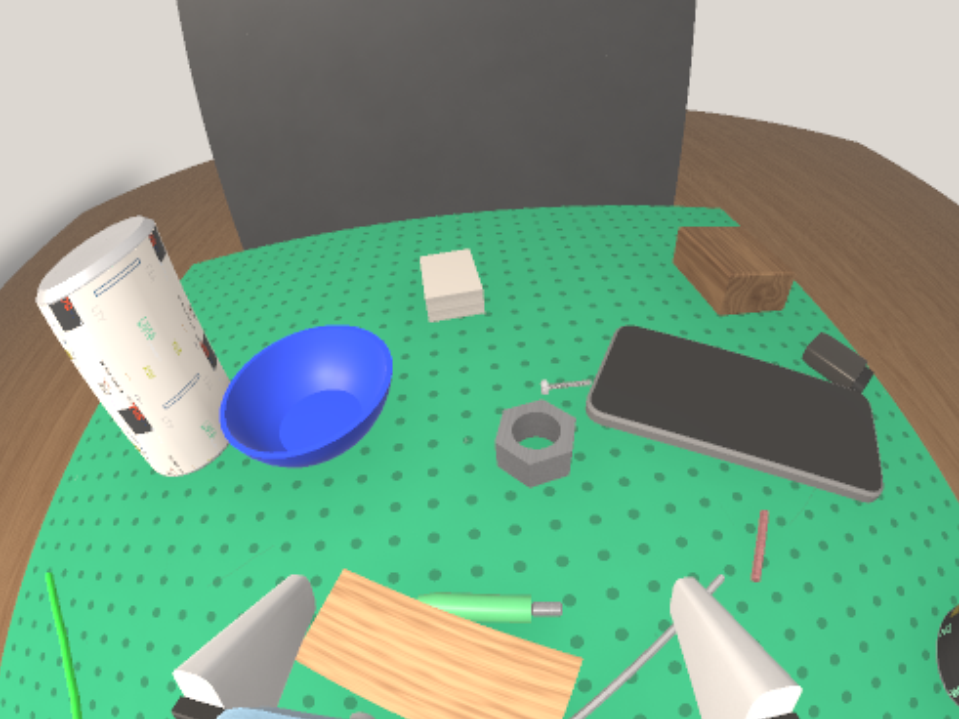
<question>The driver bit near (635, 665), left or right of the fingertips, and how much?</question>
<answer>4.9 centimetres to the right, roughly.</answer>
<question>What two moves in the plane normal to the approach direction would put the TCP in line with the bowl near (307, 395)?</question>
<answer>Shift it 10.5 centimetres to the left and 3.2 centimetres up.</answer>
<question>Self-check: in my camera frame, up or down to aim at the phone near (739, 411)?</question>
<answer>In the picture, up.</answer>
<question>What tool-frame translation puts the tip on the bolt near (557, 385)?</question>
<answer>Should be 2.8 centimetres to the right, 3.6 centimetres up and 12.2 centimetres forward.</answer>
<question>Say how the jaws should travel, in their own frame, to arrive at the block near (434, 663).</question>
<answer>1.4 centimetres to the left, 1.0 centimetres down and 1.6 centimetres back, gripper frame.</answer>
